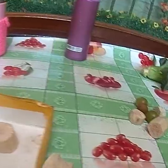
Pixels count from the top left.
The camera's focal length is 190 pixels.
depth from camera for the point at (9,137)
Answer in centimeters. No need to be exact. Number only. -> 21
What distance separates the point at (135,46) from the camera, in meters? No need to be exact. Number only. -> 1.38
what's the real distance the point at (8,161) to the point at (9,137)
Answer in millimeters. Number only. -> 31
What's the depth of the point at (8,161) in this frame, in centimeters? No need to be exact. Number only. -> 20
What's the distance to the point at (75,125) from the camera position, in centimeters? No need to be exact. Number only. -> 29
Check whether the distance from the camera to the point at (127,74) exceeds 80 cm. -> No
